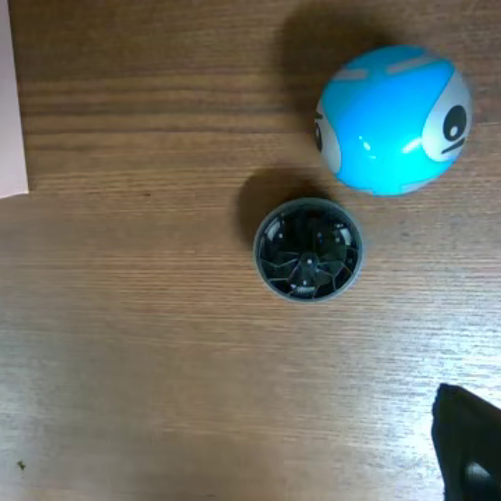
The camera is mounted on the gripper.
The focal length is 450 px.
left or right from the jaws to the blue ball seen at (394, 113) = right
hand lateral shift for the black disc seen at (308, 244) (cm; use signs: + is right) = 5.5
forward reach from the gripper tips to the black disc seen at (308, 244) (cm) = 12.5
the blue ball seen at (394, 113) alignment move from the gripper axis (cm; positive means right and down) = 7.5, -4.8
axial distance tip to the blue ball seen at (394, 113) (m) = 0.102
